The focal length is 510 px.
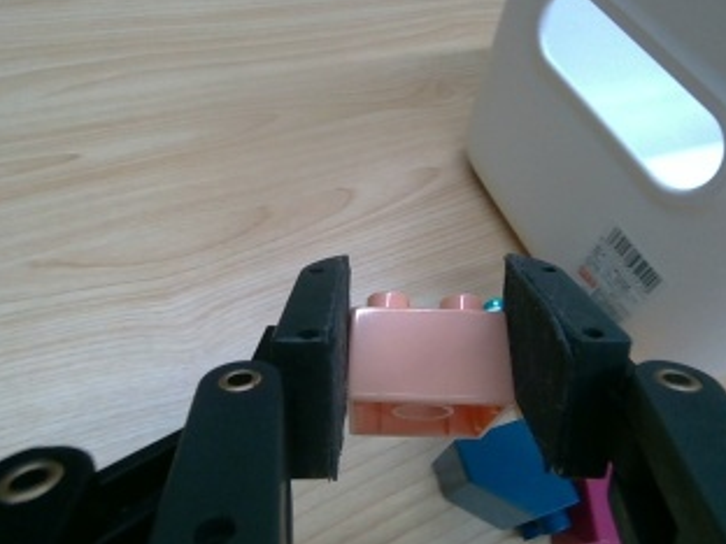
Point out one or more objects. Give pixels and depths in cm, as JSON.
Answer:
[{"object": "pink brick", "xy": [424, 363], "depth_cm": 9.8}, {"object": "blue block", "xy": [501, 480], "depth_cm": 15.3}]

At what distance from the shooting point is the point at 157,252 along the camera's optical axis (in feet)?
0.717

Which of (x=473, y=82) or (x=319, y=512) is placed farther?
(x=473, y=82)

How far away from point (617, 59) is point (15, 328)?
320 millimetres

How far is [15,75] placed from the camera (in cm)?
26.6

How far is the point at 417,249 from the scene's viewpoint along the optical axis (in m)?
0.237

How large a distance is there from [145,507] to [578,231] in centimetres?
17.5

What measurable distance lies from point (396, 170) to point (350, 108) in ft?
0.172

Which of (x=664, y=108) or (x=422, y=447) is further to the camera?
(x=664, y=108)

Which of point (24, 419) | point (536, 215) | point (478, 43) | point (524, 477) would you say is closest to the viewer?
point (524, 477)

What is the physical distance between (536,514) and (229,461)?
0.125m

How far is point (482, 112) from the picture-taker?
0.231 metres

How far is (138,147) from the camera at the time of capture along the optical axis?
249 millimetres

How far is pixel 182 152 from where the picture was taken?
0.252m

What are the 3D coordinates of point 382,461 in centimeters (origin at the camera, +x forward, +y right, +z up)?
(18.2, 0.7, -6.9)

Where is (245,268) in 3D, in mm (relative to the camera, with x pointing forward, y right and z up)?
(220, -51, 2)

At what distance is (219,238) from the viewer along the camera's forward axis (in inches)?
8.92

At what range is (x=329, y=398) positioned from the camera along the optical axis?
0.078 meters
